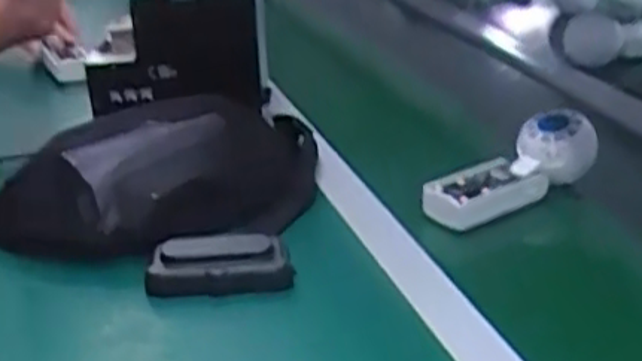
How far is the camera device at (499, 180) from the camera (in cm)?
76.9
